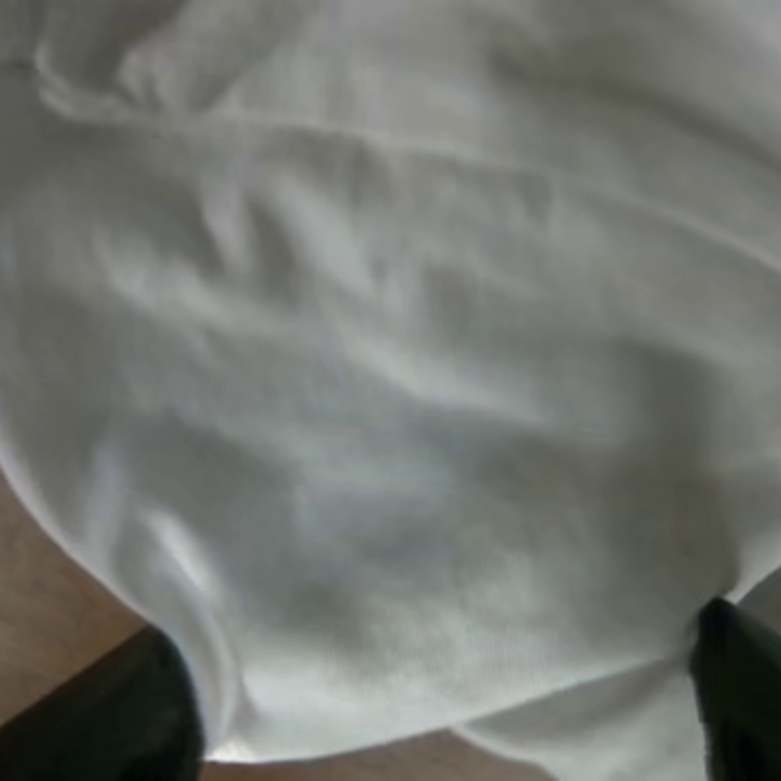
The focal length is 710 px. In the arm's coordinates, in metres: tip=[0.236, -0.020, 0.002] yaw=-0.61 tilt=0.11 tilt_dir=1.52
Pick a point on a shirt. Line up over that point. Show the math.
Shirt: pixel (478, 434)
Going straight down, the gripper lands at: (455, 604)
Offset right in the picture ≈ 0.003 m
Offset up in the picture ≈ 0.025 m
Picture right, in the arm's axes = (cos(yaw), sin(yaw)) = (cos(-0.61), sin(-0.61)) = (0.820, -0.573)
Picture up, in the arm's axes = (-sin(yaw), cos(yaw)) = (0.573, 0.820)
Move = offset right × picture right + offset up × picture up = 0.003 × (0.820, -0.573) + 0.025 × (0.573, 0.820) = (0.017, 0.019) m
Goal = tip + move = (0.236, -0.020) + (0.017, 0.019) = (0.253, -0.001) m
Distance to move = √(0.017² + 0.019²) = 0.025 m
Lined up already (within 0.02 m)? 0.025 ≥ 0.02, so no
